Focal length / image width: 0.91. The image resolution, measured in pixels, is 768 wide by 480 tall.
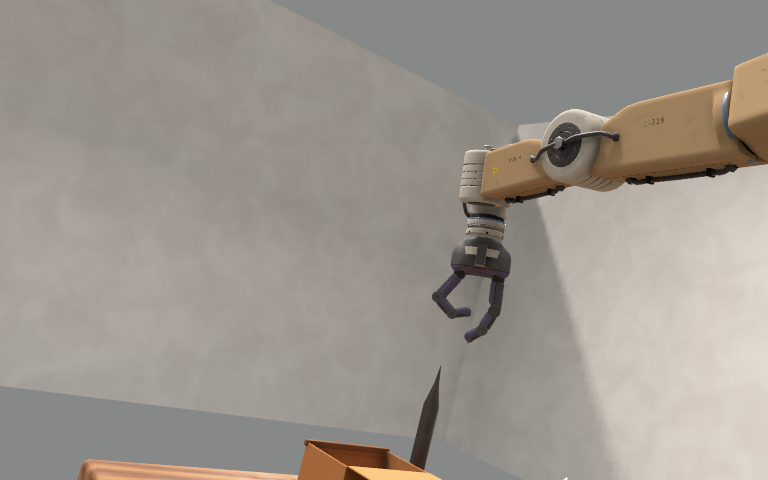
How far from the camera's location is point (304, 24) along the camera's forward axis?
600.0 cm

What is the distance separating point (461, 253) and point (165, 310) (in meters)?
4.782

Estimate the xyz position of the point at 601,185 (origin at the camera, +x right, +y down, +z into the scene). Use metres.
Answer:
(0.269, -0.067, 0.866)

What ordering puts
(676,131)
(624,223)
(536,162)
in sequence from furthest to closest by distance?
(624,223) > (536,162) > (676,131)

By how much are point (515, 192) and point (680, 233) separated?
16.867ft

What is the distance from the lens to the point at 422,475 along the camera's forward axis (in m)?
1.060

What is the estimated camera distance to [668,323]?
550.3 cm

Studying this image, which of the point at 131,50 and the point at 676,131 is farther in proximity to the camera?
the point at 131,50

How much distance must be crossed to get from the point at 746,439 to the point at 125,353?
4.510m

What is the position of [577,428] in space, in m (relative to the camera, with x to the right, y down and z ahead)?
(1.633, 1.591, 5.916)

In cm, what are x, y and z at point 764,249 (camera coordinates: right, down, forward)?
(274.4, 6.9, 505.6)

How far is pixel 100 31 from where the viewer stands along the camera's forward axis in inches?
199.76

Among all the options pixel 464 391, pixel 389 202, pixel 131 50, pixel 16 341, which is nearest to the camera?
pixel 16 341

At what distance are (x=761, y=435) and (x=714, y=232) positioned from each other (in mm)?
1525

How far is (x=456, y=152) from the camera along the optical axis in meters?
7.052

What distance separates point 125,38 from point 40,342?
2.286 metres

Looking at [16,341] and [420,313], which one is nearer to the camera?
[16,341]

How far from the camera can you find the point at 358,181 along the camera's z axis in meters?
6.410

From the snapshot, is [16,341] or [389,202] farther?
[389,202]

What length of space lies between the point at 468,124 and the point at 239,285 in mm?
2889

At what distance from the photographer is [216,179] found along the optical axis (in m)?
5.640

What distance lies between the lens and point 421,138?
6.790m

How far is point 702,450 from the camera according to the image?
5038mm
